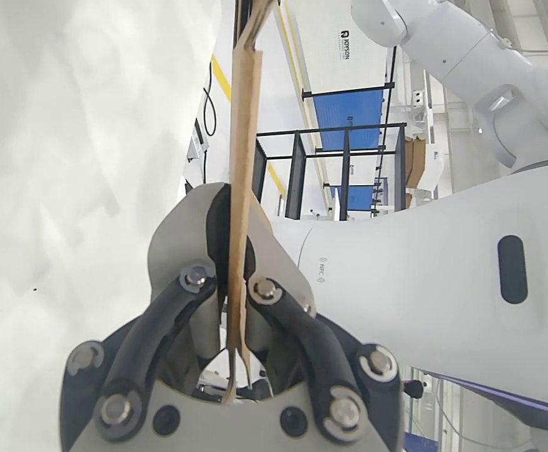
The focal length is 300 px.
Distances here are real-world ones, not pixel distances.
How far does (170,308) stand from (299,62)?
4015 mm

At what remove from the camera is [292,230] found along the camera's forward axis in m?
0.55

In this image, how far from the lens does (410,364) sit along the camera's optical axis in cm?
42.6

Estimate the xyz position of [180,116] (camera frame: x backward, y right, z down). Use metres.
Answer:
(-0.428, -0.140, -0.164)

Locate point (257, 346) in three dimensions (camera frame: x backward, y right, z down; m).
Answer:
(-0.092, -0.005, 0.037)

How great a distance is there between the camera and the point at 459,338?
0.35 m

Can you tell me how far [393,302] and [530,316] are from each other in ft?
0.46

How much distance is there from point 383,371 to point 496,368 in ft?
1.12

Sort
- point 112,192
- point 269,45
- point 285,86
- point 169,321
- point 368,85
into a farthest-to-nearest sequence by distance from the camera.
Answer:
point 368,85 > point 285,86 > point 269,45 > point 112,192 > point 169,321

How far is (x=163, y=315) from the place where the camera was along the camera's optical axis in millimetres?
78

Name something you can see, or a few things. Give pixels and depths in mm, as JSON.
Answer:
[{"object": "board", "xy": [242, 157], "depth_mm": 87}]

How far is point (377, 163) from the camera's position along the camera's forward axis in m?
4.39

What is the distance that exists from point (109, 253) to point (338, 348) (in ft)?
0.96

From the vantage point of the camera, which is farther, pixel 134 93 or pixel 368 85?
pixel 368 85

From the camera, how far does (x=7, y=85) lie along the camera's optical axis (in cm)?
18.5

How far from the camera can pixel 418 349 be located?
39.4 centimetres

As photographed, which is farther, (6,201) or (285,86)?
(285,86)

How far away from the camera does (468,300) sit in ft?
1.15
